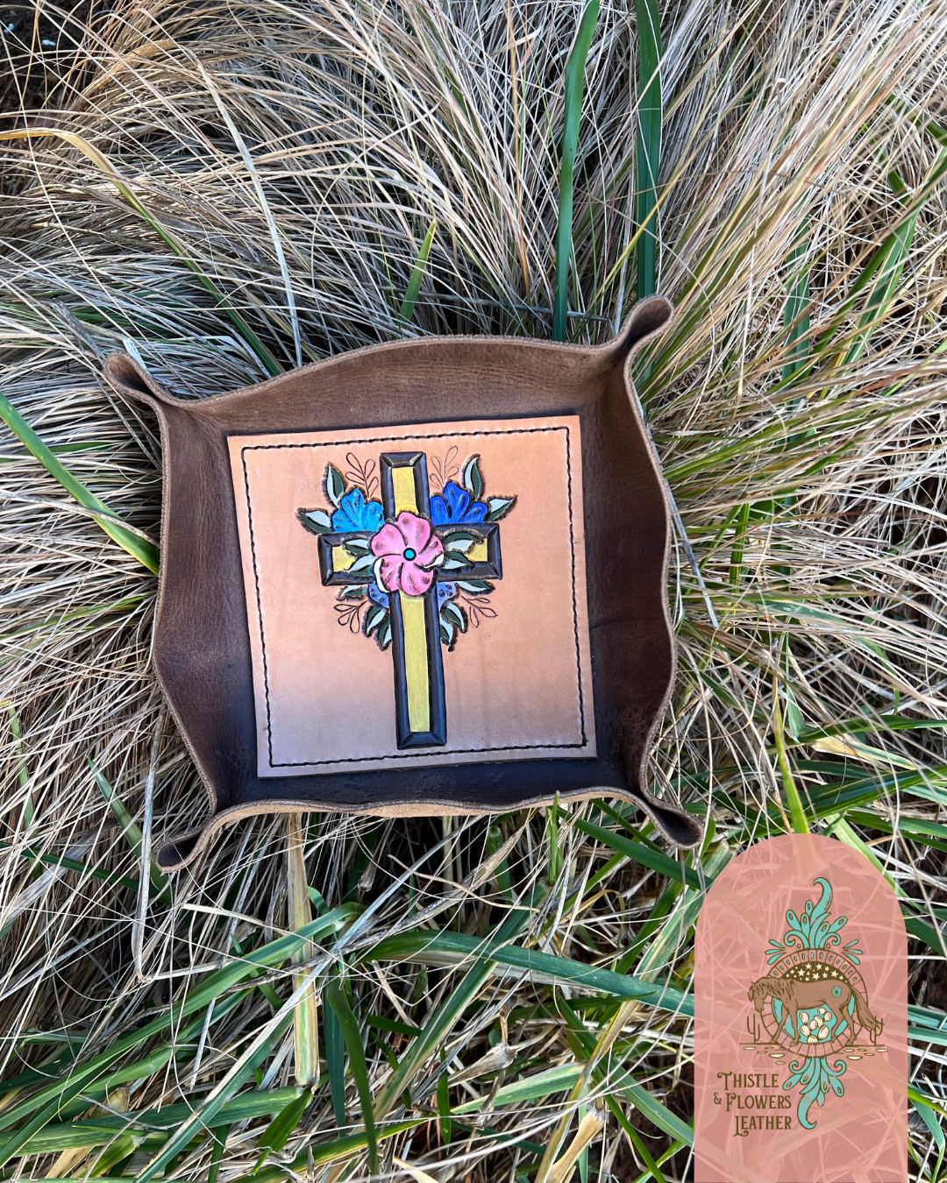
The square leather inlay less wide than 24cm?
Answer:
yes
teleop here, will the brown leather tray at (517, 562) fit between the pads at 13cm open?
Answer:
no
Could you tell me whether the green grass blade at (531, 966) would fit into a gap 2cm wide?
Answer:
yes
